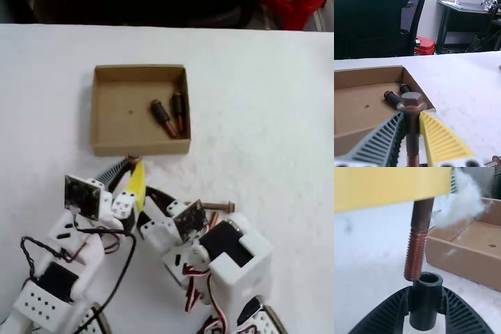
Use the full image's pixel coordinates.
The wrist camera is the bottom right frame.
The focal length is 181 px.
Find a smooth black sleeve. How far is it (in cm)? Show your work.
Position in the image: (425, 305)
Edge pixels: (422, 330), (427, 272)
Size in the image = √((427 - 422)² + (330 - 272)²) = 58 px
Physical size ≈ 4.0 cm
Depth = focal length × physical size / size in the image = 181 × 4.0 / 58 = 12.5 cm
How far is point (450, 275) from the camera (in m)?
0.21
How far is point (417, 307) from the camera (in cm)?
11.8
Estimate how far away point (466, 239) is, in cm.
27.3
